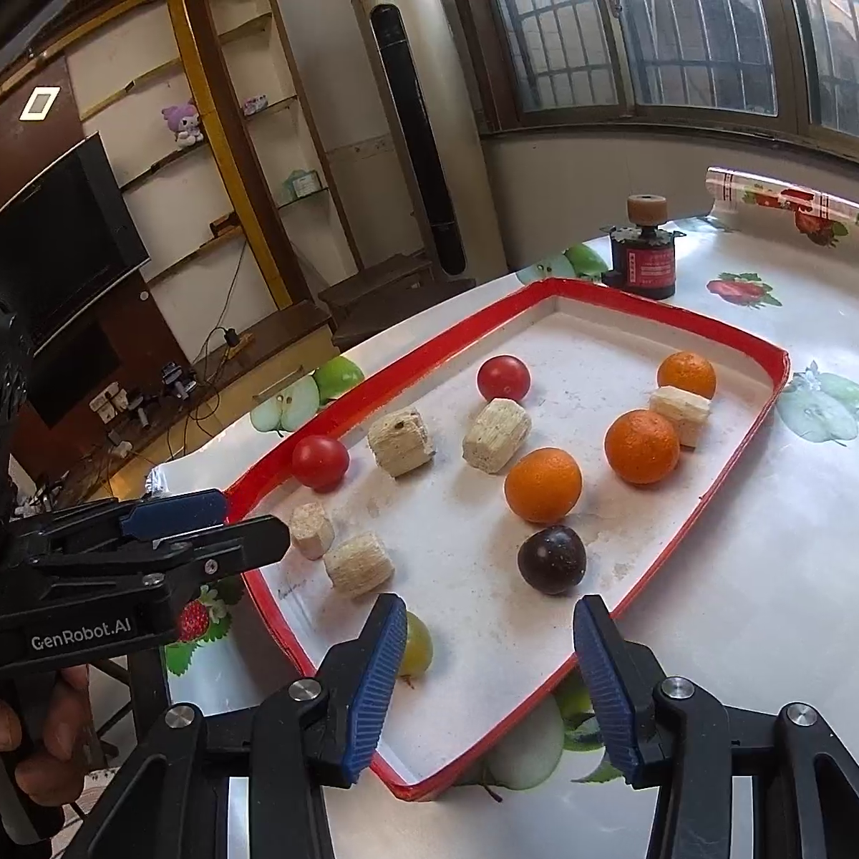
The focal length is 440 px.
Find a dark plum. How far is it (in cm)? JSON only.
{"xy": [550, 560], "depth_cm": 16.8}
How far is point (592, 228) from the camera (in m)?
1.541
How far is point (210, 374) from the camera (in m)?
1.518
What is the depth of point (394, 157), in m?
1.615
